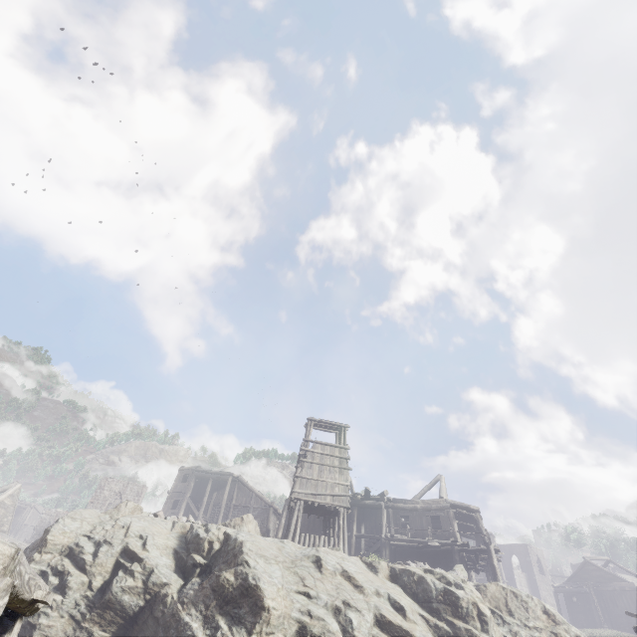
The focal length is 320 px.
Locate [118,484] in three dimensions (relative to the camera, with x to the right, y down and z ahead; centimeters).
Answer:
(-2808, 2332, 4481)

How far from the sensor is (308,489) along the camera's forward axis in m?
20.5

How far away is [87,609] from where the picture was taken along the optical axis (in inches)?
412

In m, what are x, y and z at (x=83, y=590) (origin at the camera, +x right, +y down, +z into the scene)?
(-7.96, 9.20, 10.77)

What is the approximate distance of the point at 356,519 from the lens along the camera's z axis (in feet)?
82.1

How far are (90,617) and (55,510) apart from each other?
44657 millimetres

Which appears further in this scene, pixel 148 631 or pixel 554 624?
pixel 554 624

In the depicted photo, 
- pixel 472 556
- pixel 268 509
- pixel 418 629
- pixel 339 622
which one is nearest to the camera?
pixel 339 622

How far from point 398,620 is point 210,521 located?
32192 mm

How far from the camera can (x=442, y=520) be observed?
2469 centimetres

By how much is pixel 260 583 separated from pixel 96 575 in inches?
243

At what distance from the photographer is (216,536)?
40.1 ft

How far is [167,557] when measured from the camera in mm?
11930

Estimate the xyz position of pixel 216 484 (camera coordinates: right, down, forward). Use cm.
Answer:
(-1249, 2029, 3900)

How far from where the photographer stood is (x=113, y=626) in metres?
10.4

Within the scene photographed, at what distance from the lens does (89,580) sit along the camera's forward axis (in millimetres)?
10977

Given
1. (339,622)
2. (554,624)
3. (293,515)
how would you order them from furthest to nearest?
(293,515)
(554,624)
(339,622)

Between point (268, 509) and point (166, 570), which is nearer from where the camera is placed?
point (166, 570)

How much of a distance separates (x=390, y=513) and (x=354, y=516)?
3.36 metres

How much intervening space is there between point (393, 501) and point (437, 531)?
12.7 feet

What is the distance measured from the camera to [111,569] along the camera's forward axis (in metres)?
11.4

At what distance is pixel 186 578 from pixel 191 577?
0.36 metres
